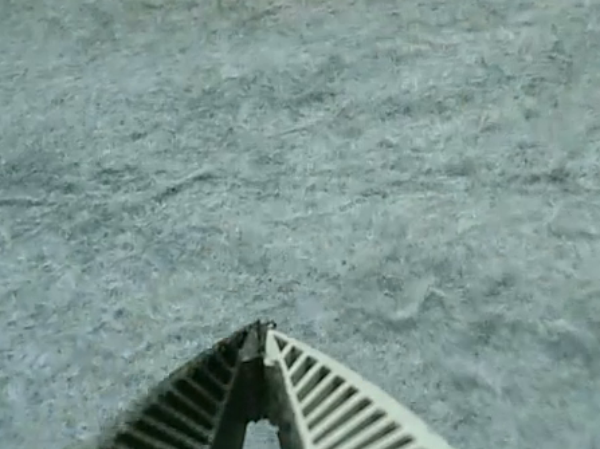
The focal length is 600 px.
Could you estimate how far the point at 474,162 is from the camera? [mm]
191 mm.
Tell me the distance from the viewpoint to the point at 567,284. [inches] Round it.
7 in.
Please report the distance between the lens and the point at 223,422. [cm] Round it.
10 cm.
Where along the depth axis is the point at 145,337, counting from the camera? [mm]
177 mm.
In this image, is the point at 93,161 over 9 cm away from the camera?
Yes.
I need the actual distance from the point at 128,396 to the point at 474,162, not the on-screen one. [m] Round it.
0.12 m.
